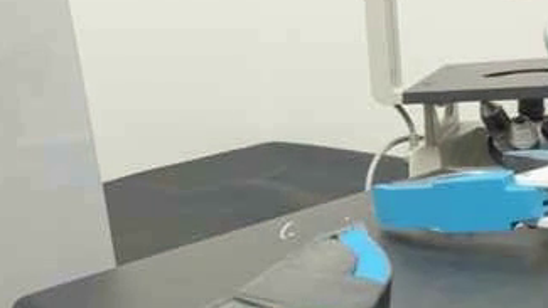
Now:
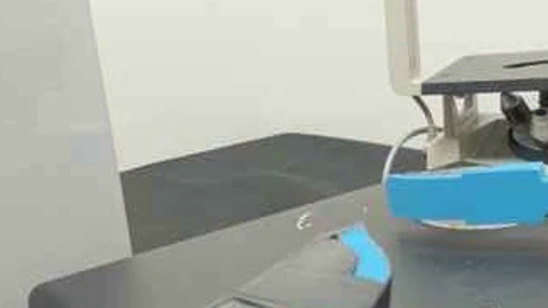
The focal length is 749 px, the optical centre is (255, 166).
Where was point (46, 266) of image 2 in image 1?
[28, 279]
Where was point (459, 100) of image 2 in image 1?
[440, 108]
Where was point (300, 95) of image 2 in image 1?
[284, 104]
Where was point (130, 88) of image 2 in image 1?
[114, 99]
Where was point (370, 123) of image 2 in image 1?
[353, 132]
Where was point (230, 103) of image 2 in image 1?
[214, 113]
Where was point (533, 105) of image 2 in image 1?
[512, 113]
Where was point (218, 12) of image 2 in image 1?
[201, 23]
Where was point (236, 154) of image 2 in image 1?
[221, 163]
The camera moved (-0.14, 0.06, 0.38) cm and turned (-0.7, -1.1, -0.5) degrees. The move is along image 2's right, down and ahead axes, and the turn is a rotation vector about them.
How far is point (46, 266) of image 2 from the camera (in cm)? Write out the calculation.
In image 1: (28, 279)
Lens distortion: small
With the camera's turn undone = (28, 279) rotated by (0.7, 1.1, 0.5) degrees = (43, 267)
Shift in x = 43 − 46 = -3 px, too small to triangulate
Depth ≈ 44.1 cm
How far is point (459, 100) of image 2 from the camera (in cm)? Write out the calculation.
In image 1: (440, 108)
Lens distortion: small
With the camera's turn undone = (440, 108) rotated by (0.7, 1.1, 0.5) degrees = (456, 100)
Shift in x = 456 − 459 = -3 px, too small to triangulate
Depth ≈ 72.9 cm
